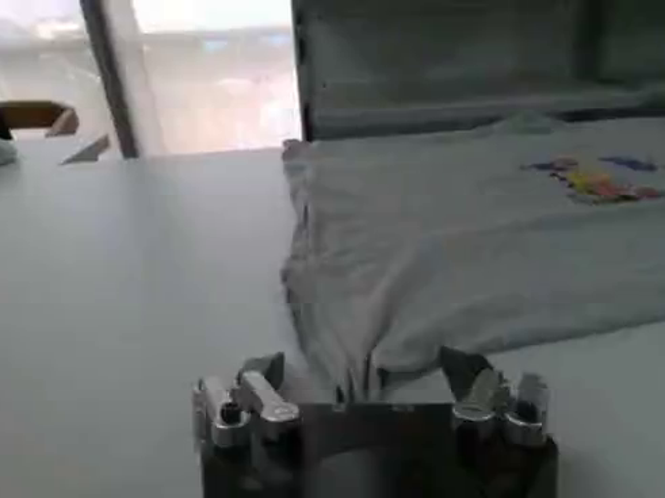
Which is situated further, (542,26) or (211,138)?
(211,138)

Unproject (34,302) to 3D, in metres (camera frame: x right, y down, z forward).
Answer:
(-0.200, 0.036, 0.299)

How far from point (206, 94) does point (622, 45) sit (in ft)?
4.574

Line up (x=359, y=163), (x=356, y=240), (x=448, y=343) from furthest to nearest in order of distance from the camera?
(x=359, y=163) → (x=356, y=240) → (x=448, y=343)

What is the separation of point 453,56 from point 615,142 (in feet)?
3.402

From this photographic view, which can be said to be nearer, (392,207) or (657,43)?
(392,207)

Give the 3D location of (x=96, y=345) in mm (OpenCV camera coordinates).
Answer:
(-134, 55, 253)

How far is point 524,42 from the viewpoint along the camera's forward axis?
145.5cm

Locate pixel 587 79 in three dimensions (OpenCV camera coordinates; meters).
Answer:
(0.806, -0.538, 1.402)

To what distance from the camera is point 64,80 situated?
1673mm

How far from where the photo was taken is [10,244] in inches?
15.23

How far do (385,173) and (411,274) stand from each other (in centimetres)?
22.1

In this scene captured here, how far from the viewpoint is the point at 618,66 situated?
1.384 meters

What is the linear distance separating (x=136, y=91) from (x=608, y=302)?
5.866 ft

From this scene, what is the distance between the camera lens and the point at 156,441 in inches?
7.46

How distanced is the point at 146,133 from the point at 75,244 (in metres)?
1.520

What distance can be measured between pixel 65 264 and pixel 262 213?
0.538 feet

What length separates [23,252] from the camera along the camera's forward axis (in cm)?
37.1

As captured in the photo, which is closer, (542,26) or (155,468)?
(155,468)

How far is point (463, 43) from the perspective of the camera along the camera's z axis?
4.745 feet

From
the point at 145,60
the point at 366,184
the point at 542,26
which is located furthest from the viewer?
the point at 145,60

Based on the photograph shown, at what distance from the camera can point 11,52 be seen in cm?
162.7

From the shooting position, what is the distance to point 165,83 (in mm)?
1661
